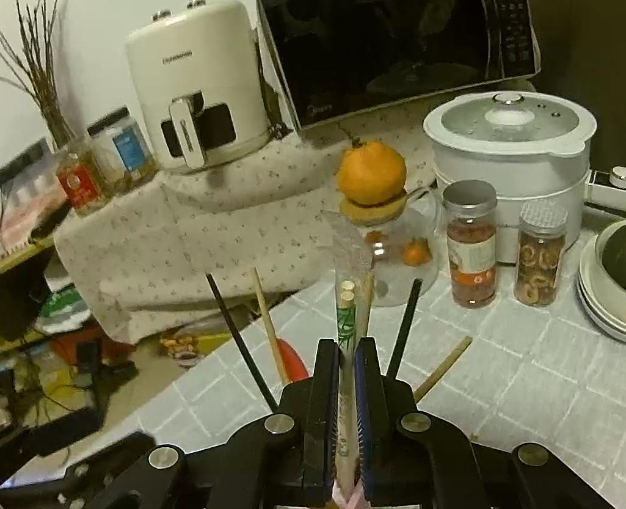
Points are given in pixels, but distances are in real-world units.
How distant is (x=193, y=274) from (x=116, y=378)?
450 millimetres

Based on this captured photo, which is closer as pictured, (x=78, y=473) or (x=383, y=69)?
(x=78, y=473)

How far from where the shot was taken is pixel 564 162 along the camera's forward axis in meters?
0.344

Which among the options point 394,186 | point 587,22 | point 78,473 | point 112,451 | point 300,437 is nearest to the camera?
point 300,437

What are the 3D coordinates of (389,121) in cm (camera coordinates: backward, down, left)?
(-62.4, -23.4, -13.1)

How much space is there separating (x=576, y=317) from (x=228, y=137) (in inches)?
23.71

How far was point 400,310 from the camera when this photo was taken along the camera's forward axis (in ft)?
1.528

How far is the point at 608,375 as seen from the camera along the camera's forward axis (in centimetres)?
28.8

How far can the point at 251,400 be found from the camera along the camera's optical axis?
1.376 ft

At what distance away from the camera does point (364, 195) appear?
1.369ft

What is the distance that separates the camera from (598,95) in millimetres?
568

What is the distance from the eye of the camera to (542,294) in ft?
1.256

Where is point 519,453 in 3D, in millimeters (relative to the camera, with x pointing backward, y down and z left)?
(-63, 43, -43)

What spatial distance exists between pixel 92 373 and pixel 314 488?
0.925m

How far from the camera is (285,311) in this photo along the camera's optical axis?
20.72 inches

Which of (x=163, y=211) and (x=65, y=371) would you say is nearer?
(x=163, y=211)

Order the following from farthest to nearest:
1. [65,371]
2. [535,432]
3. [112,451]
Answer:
[65,371] → [535,432] → [112,451]

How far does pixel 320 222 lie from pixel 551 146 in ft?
1.489

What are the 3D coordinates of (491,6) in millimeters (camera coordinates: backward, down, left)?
(-465, -409, -282)

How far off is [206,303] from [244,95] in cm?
41.2

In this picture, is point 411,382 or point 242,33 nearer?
point 411,382

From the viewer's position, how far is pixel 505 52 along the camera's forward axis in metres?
0.518

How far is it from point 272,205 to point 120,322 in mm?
447
